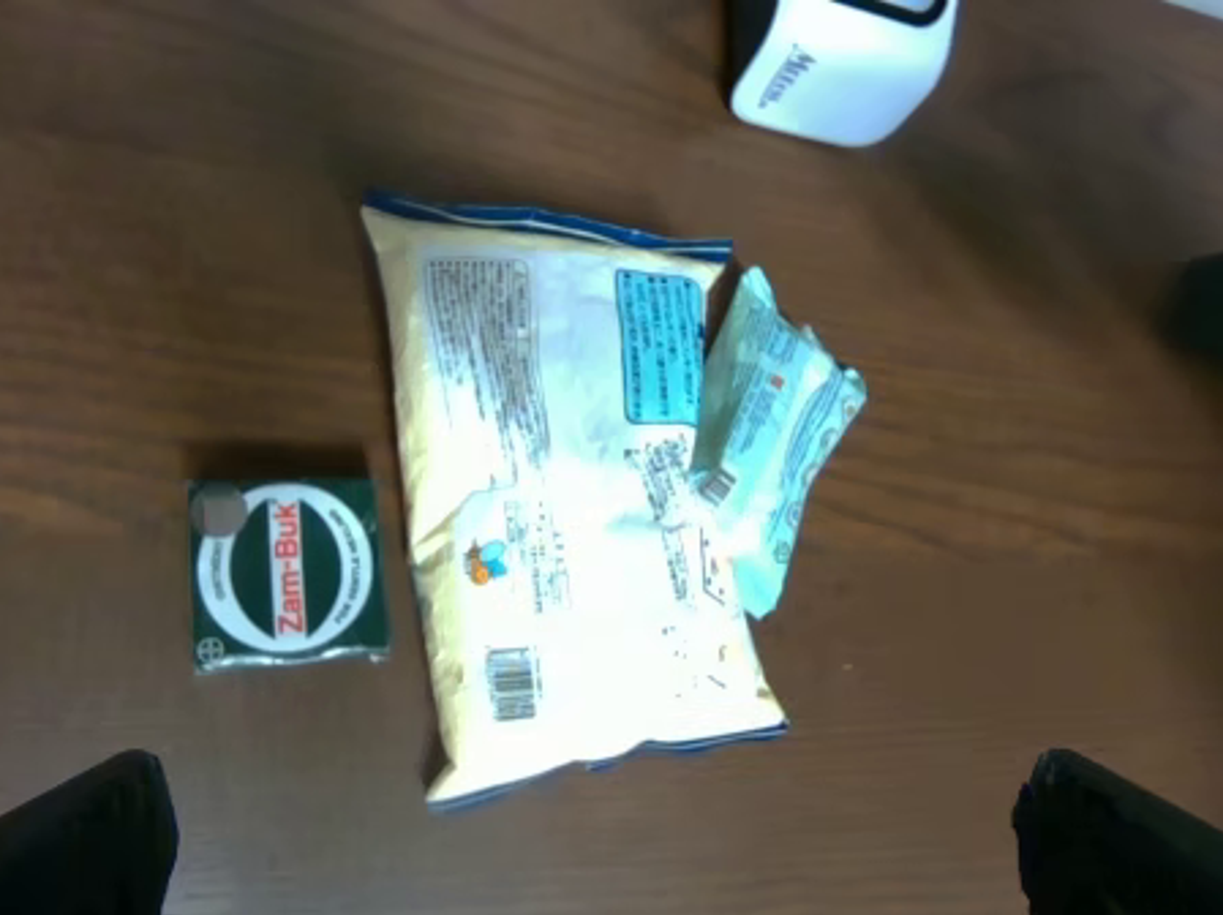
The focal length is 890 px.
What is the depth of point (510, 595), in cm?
30.7
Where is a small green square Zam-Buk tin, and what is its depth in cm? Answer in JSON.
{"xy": [287, 535], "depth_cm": 29.4}
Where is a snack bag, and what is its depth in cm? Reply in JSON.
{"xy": [595, 665], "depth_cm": 30.5}
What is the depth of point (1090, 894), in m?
0.084
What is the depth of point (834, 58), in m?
0.380
